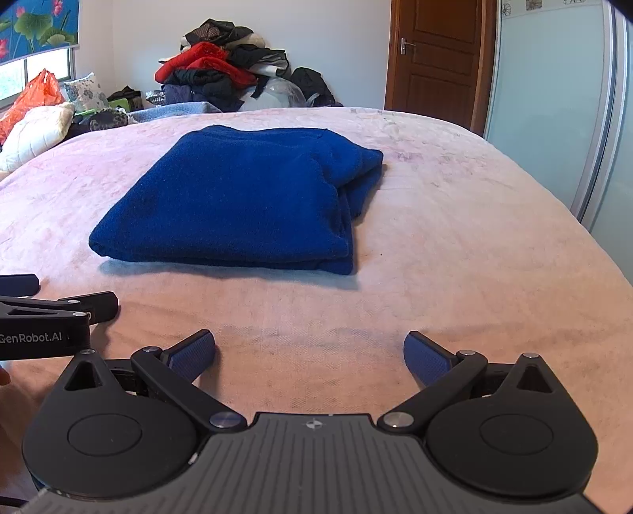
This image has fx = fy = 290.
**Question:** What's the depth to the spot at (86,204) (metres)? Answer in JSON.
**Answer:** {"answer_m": 0.288}

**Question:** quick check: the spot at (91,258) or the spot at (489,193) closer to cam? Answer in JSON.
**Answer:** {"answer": "spot at (91,258)"}

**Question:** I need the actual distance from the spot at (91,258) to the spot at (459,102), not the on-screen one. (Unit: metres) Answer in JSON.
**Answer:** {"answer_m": 2.648}

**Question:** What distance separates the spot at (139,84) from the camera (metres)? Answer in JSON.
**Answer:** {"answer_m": 2.140}

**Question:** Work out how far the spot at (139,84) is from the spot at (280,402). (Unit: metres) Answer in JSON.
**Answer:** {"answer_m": 3.210}

